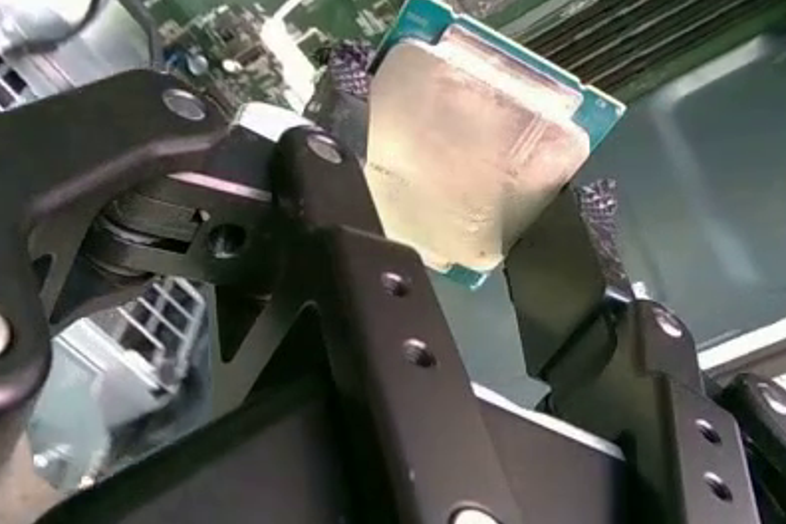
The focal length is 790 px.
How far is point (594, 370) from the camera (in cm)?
12.0
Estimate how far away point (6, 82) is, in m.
0.328
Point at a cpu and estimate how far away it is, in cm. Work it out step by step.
Location: (491, 133)
Edge pixels: (367, 92), (550, 199)
Apparent size = sqrt((550 - 367)^2 + (199 - 92)^2) = 212 px
Actual size ≈ 4.1 cm
Distance from the camera = focal length * actual size / apparent size = 790 * 4.1 / 212 = 15.3 cm
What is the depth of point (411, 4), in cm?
13.6
